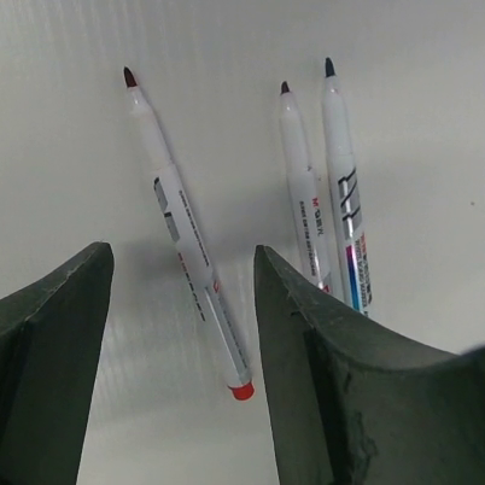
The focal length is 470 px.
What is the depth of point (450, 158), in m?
0.193
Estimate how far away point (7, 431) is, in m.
0.072
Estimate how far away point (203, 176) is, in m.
0.175
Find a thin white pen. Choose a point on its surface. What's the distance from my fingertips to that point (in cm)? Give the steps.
Where the fingertips would meet: pixel (205, 258), depth: about 14.9 cm
Thin white pen: pixel (204, 282), depth: about 17.8 cm
Forward = object depth - fingertip depth = 17.8 - 14.9 = 2.9 cm
Right of the fingertips: about 0.0 cm
Down from the fingertips: about 1.3 cm
Total distance = sqrt(forward^2 + right^2 + down^2) = sqrt(2.9^2 + 0.0^2 + 1.3^2) = 3.2 cm
